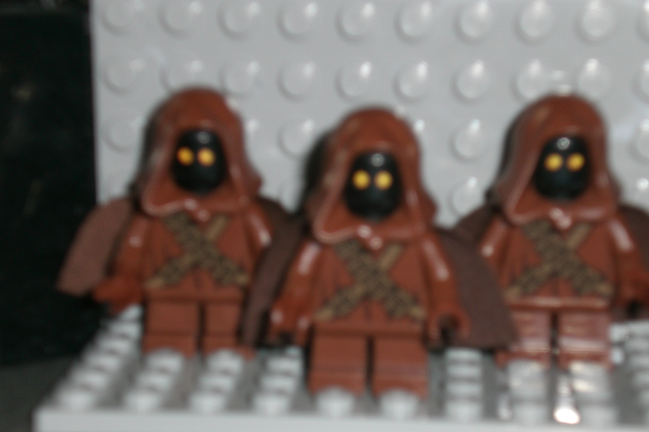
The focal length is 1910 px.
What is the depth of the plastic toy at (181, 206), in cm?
25.6
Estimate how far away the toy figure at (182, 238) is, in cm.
25.6
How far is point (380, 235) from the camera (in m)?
0.231
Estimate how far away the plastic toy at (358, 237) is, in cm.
24.0
